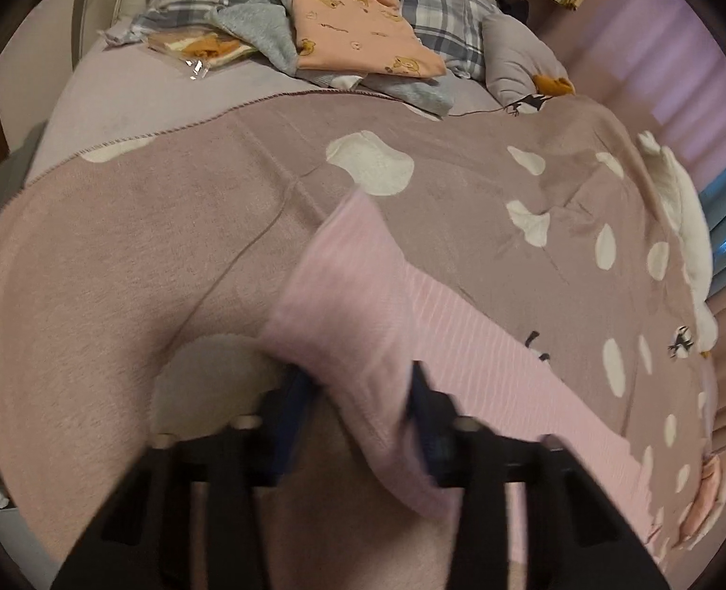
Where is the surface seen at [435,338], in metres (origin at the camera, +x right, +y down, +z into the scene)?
(0.037, 0.022, 0.142)

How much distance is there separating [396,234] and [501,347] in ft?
0.30

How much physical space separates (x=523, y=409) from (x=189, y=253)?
19.7cm

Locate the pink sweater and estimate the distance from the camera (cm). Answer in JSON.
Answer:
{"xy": [356, 289], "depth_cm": 11.5}

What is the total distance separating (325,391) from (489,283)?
0.438 feet

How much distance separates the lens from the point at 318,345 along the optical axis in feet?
0.34

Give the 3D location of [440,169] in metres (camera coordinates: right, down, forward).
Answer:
(0.066, -0.106, 0.224)

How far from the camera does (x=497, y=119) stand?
0.40m

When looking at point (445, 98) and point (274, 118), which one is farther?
point (445, 98)

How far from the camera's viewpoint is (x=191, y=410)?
8.8 centimetres

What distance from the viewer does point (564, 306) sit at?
220 millimetres

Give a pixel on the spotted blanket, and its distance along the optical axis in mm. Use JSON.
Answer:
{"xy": [123, 251], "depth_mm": 100}

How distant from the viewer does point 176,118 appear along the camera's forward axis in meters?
0.15

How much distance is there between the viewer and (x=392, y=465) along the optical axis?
0.10m

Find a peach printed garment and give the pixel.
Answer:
(360, 33)

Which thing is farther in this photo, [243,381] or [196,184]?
[196,184]

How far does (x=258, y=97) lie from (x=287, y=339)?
0.21 meters

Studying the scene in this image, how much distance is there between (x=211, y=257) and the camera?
0.12 metres

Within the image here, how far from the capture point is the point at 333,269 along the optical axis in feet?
0.38

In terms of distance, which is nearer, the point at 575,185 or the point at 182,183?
the point at 182,183
